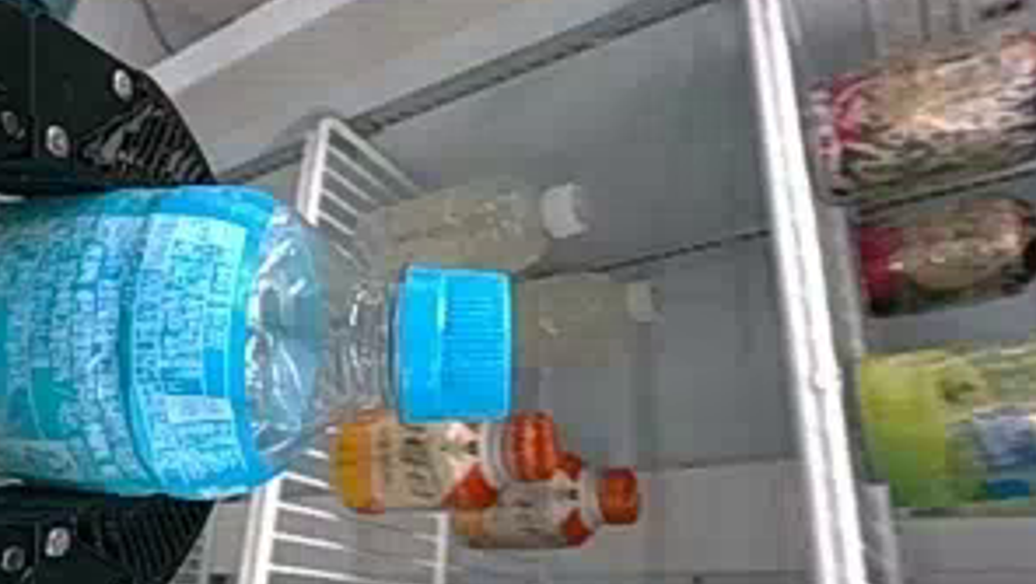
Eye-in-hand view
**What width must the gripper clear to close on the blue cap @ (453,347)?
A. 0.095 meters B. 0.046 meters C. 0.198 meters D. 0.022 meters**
D

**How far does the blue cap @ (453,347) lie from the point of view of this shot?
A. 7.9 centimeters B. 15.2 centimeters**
B

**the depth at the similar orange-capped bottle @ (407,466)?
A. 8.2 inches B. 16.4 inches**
B

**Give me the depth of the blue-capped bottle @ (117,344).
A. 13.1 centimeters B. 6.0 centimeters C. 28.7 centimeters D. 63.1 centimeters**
A

